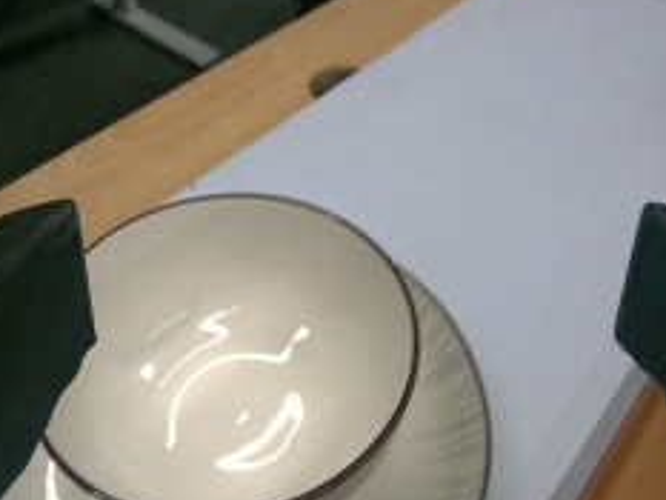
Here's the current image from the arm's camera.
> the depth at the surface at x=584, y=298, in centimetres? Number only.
28.8
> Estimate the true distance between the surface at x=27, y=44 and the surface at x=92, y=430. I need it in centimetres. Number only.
177.8
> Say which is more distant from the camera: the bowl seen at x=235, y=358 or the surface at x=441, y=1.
surface at x=441, y=1
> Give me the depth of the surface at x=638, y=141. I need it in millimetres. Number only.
369
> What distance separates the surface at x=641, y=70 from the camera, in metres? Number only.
0.420
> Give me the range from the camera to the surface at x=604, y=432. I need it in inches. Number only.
9.6
